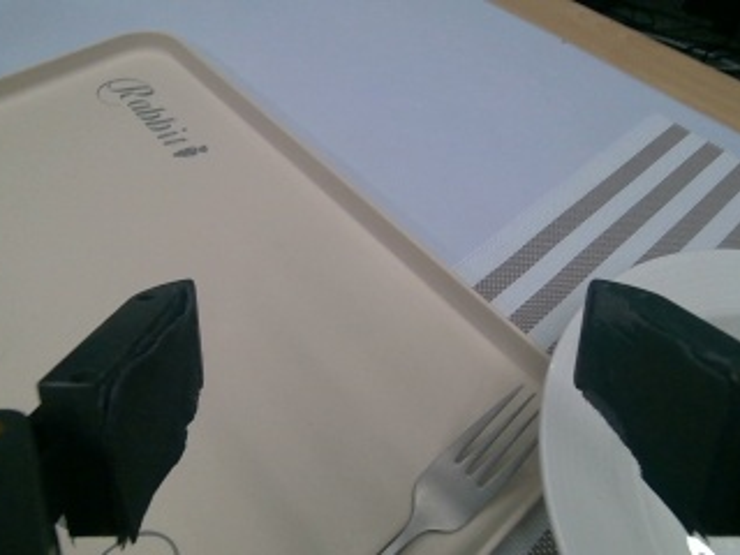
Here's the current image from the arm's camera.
- spatial distance the spot at pixel (x=449, y=343) to the tray @ (x=28, y=232): 0.225 m
- spatial distance the spot at pixel (x=435, y=428) to the silver fork @ (x=456, y=486): 0.024 m
- spatial distance the spot at pixel (x=135, y=135) to the spot at pixel (x=274, y=63): 0.116 m
